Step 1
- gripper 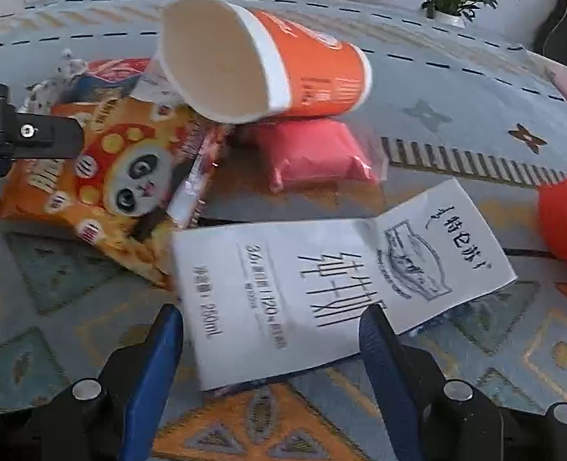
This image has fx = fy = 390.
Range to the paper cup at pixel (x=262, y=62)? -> Around 14.6 cm
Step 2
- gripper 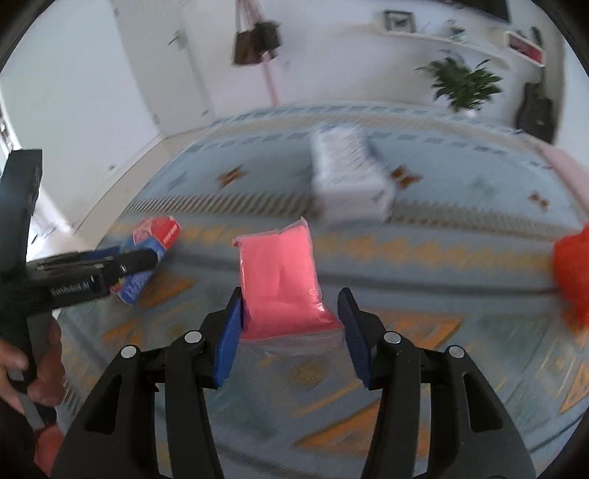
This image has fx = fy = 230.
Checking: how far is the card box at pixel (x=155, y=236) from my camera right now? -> Around 18.0 cm
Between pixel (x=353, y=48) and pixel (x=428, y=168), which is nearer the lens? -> Pixel (x=428, y=168)
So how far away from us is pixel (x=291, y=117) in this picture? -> Around 37.1 cm
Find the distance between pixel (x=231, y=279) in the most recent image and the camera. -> Around 16.7 cm
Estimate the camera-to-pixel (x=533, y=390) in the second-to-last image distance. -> Around 14.6 cm
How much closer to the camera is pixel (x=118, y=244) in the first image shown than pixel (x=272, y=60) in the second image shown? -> 100.6 cm
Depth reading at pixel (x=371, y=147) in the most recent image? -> Around 25.6 cm
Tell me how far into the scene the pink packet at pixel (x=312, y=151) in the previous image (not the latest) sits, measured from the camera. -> Around 18.8 cm
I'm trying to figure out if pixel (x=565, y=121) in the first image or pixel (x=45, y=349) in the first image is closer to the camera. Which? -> Pixel (x=45, y=349) in the first image
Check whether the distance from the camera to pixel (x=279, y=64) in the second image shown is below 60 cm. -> No
